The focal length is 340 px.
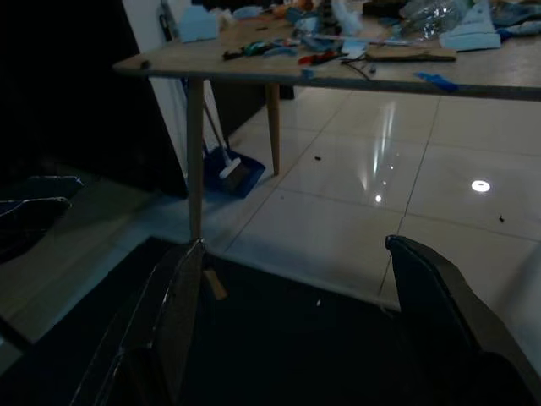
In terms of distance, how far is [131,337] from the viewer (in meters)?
0.067

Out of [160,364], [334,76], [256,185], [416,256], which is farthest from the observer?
[256,185]

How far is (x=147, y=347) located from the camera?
6.5 cm

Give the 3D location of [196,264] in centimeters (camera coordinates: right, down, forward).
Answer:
(-2.2, 1.9, 10.0)

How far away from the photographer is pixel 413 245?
10.2cm

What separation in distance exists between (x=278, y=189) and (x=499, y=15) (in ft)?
3.229

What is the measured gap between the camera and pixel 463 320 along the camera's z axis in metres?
0.070

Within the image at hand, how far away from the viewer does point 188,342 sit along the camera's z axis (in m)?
0.083

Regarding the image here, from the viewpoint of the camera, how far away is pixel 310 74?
561 mm

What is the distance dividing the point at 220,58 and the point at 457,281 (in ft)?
2.441

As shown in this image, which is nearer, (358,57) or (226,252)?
(358,57)

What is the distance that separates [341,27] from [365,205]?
74.6 cm

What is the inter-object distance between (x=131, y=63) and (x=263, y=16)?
17.14 inches

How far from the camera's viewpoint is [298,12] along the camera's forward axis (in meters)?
0.869

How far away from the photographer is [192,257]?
9.9 centimetres

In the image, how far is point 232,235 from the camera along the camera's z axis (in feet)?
4.219

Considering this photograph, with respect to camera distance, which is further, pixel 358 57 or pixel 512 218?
pixel 512 218

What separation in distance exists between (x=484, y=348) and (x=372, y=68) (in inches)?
21.21

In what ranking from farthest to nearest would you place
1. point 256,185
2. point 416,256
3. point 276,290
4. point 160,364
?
point 256,185 > point 276,290 > point 416,256 > point 160,364

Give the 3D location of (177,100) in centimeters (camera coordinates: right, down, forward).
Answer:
(-36.4, -37.9, 133.7)

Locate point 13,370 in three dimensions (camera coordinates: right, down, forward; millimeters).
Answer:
(-723, 483, 967)

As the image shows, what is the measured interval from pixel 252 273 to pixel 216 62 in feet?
2.197
